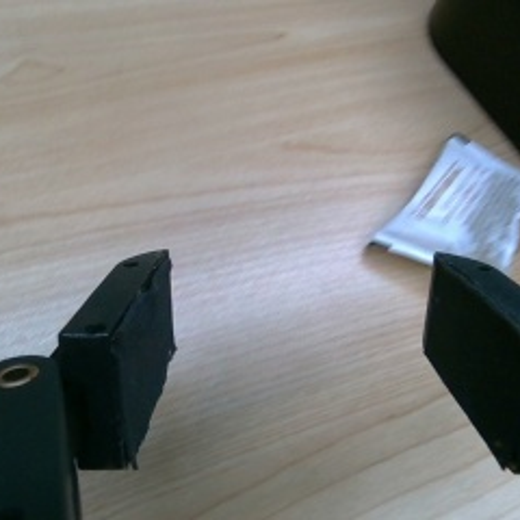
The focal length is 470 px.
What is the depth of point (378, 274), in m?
0.15
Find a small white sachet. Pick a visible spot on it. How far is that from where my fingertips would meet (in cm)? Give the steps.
Where the fingertips would meet: at (293, 291), depth ≈ 11.4 cm
Small white sachet: at (471, 202), depth ≈ 15.8 cm
Forward = object depth - fingertip depth = 15.8 - 11.4 = 4.4 cm
Right of the fingertips ≈ 6.4 cm
Down from the fingertips ≈ -2.7 cm
Total distance = √(forward² + right² + down²) = √(4.4² + 6.4² + (-2.7)²) = 8.2 cm
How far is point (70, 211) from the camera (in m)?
0.14
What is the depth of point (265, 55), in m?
0.19
